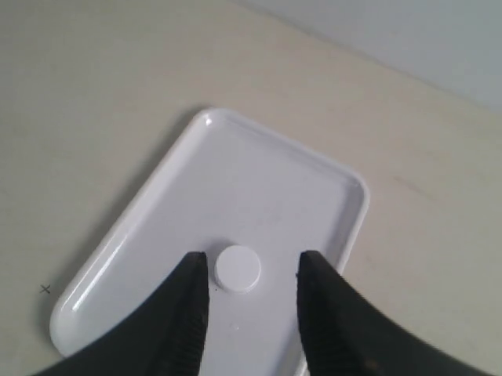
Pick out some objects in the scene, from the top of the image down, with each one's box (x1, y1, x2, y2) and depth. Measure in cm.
white tray: [50, 109, 369, 376], 37.4 cm
white round cap: [214, 245, 261, 294], 32.7 cm

